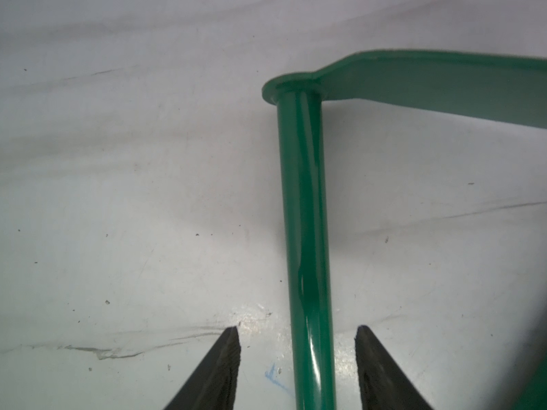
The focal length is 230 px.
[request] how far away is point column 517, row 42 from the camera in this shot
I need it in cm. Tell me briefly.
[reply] About 11.0 cm.
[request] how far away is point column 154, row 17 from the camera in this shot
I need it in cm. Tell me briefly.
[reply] About 13.5 cm.
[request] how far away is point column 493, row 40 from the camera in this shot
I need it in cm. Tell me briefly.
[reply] About 11.1 cm.
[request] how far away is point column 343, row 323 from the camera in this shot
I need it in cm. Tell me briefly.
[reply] About 13.2 cm.
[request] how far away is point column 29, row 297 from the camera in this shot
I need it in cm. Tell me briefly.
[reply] About 16.0 cm.
